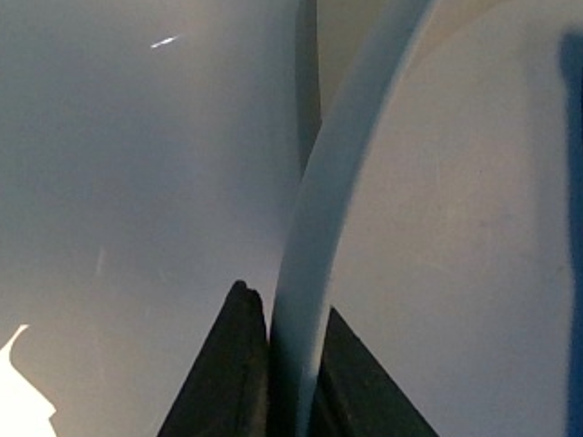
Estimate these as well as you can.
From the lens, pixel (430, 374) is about 13.8 cm away.
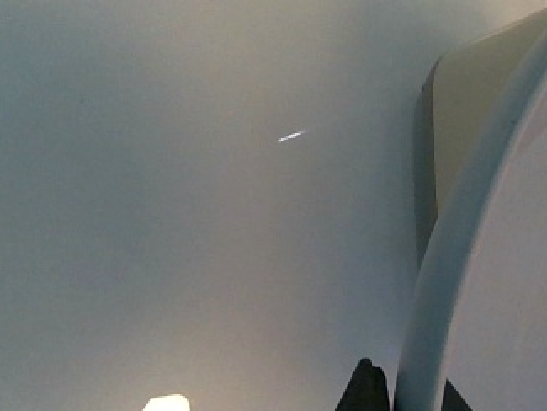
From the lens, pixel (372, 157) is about 44.5 cm away.
